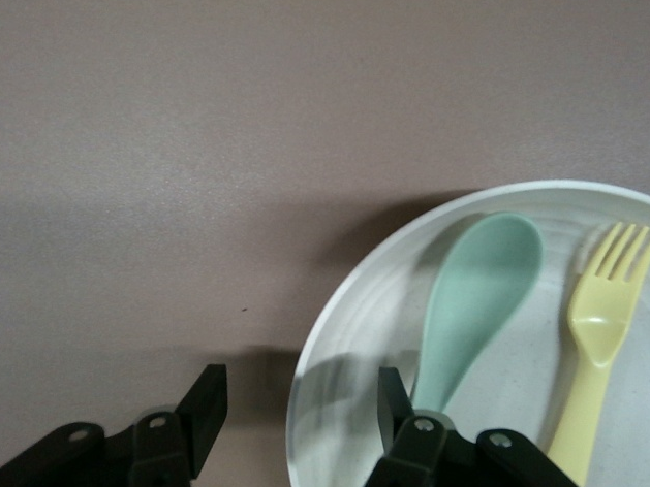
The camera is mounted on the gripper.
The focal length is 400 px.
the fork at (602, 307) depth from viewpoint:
7 in
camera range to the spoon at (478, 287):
6 in
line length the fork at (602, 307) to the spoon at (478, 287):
2 in
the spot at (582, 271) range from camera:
7 in
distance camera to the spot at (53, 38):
6 in
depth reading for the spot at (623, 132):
7 in
